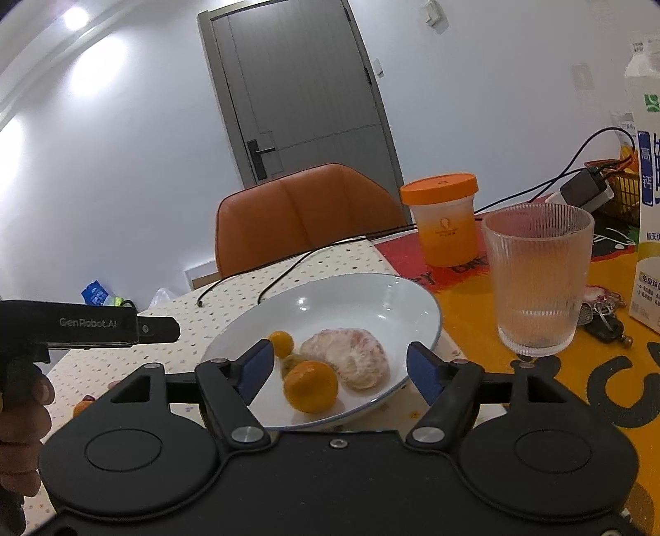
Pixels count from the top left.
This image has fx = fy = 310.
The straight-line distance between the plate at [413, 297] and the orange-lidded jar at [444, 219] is 0.142m.
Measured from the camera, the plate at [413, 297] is 0.270m away.
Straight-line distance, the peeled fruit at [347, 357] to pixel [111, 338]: 0.169m.
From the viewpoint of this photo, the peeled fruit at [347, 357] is 0.237m away.
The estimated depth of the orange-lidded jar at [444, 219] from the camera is 0.361m.
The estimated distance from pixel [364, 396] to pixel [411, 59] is 1.349m.
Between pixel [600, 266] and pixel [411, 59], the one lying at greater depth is pixel [411, 59].
